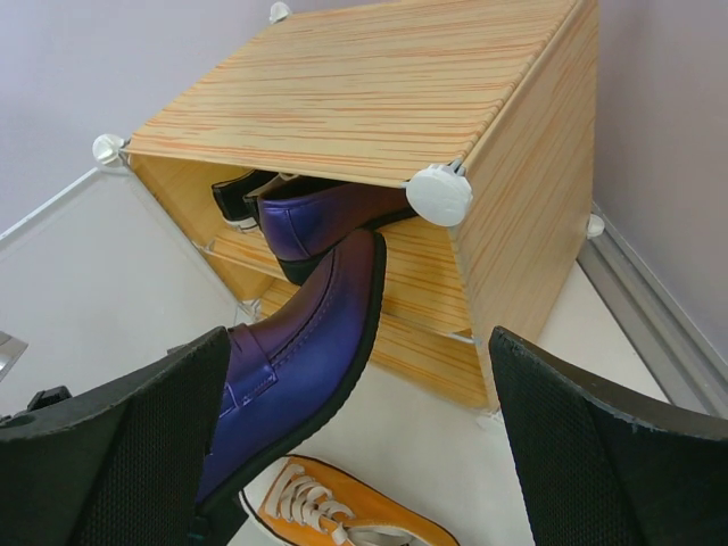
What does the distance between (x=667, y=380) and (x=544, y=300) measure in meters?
0.142

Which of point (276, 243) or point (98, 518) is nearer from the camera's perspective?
point (98, 518)

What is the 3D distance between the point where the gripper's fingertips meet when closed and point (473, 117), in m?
0.195

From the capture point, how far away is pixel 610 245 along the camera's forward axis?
58.3cm

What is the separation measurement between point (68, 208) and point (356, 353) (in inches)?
14.18

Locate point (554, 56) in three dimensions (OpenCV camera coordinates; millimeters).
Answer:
(148, -167, 338)

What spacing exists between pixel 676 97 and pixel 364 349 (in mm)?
385

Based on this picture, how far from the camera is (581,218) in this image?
543 mm

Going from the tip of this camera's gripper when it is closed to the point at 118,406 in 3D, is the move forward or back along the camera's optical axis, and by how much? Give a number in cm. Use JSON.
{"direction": "back", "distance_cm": 6.6}

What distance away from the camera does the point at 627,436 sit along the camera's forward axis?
0.236 ft

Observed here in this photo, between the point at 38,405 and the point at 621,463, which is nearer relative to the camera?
the point at 621,463

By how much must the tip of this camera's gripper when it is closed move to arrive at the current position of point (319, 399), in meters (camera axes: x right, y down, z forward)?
(-0.027, 0.063, 0.148)

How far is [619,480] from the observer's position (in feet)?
0.244

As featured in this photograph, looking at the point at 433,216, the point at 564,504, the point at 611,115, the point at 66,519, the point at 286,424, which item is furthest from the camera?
the point at 611,115

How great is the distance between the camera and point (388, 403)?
1.736 ft

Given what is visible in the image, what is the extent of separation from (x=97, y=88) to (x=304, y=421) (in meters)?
0.650

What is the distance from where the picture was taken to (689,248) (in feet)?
1.541

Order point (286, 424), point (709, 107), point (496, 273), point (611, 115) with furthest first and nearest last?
point (611, 115) → point (709, 107) → point (496, 273) → point (286, 424)

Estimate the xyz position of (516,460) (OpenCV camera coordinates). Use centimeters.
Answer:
(4.3, 5.2, 12.3)

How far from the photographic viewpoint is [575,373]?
3.99 inches

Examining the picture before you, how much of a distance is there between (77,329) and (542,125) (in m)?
0.527

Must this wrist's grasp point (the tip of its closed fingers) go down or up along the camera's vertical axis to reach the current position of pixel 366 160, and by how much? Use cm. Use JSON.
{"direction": "up", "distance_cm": 9.5}

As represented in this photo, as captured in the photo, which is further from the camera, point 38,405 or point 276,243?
point 276,243

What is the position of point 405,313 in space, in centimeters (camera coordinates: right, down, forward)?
(4.1, 3.7, 41.4)

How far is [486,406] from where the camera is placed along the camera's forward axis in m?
0.470

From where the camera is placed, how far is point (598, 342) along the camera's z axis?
0.493 meters

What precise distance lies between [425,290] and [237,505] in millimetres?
239
